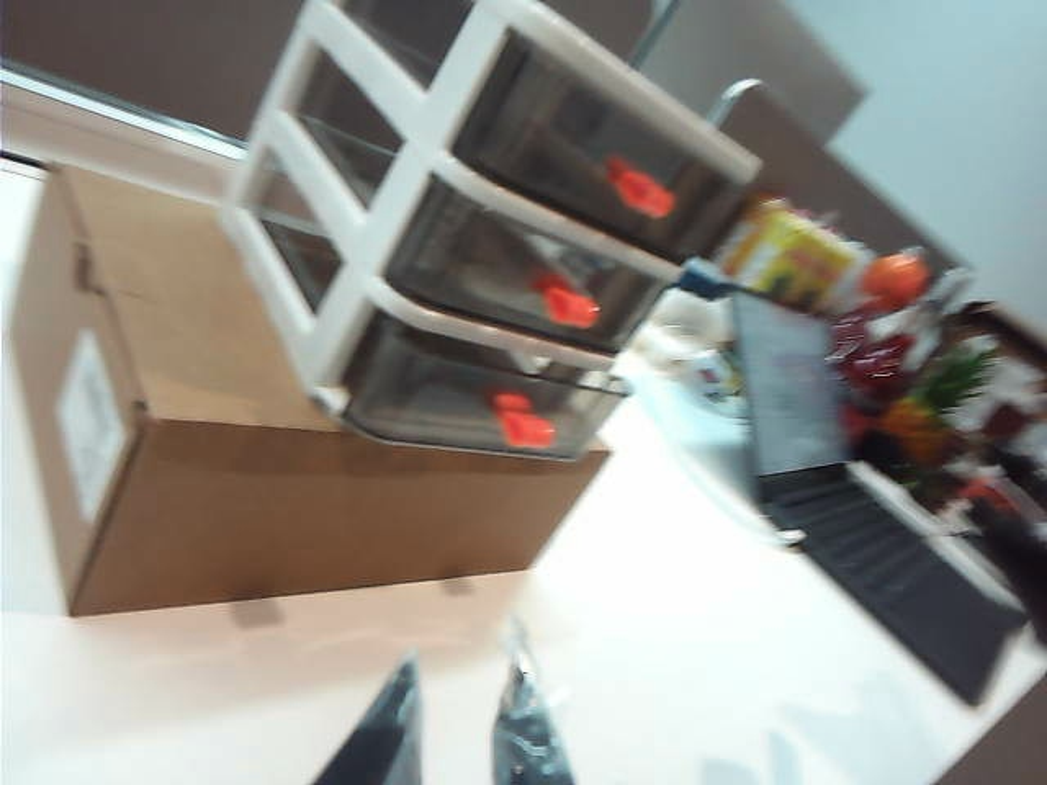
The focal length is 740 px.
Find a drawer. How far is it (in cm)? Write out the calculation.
Location: (422, 388)
Opposite edges: (468, 449), (495, 351)
Apparent size = √((495 - 468)² + (449 - 351)²) = 102 px
True size ≈ 4.3 cm
Depth = focal length · true size / apparent size = 740 · 4.3 / 102 = 31.2 cm
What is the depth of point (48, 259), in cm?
30.8
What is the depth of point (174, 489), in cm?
24.7
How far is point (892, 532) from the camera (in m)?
0.828
